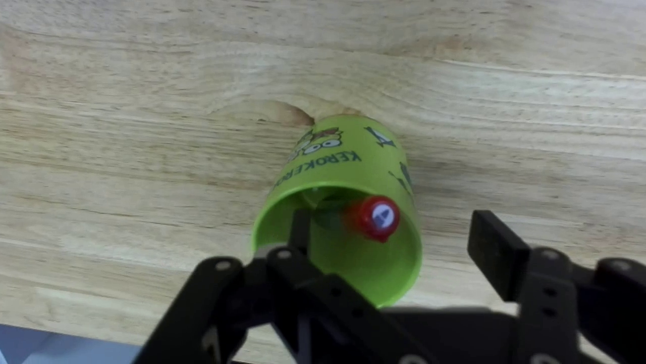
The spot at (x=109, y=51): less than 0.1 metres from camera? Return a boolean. false
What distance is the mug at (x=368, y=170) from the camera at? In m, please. I'd say 0.176 metres.
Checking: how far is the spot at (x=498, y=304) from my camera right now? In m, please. 0.309 metres, roughly.
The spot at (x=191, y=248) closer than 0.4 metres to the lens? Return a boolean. true
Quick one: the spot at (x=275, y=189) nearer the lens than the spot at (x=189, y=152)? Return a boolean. true
